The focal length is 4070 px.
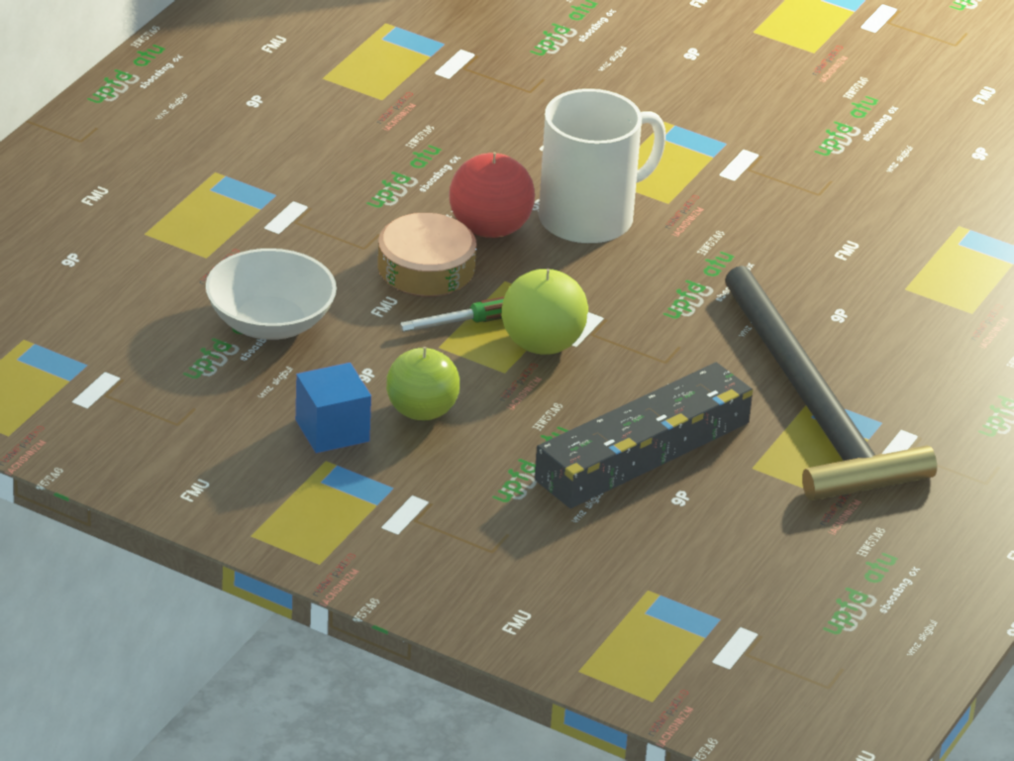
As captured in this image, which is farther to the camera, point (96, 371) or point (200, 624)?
point (200, 624)

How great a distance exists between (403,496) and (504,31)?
713mm

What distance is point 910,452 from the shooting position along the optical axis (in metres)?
3.355

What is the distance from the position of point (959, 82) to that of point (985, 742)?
94.2cm

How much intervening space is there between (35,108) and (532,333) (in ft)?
1.884

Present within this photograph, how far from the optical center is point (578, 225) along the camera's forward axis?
11.817ft

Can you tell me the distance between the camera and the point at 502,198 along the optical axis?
3.565 meters

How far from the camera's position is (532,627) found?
10.485 feet

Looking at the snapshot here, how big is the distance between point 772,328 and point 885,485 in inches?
8.13

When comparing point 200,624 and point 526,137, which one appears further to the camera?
point 200,624

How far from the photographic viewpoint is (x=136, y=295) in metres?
3.514

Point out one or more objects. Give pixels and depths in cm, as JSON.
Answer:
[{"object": "box", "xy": [643, 434], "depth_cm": 333.8}, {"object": "bowl", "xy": [270, 292], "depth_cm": 351.8}]

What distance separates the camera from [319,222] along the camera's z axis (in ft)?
11.862

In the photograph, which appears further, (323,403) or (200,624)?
(200,624)

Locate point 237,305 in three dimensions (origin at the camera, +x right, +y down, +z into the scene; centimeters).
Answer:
(-23.2, -6.4, 350.1)

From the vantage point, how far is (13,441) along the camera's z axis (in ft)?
10.978

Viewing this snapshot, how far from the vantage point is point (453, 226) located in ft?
11.683

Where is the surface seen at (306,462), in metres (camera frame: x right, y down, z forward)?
(-0.165, 0.067, 3.345)
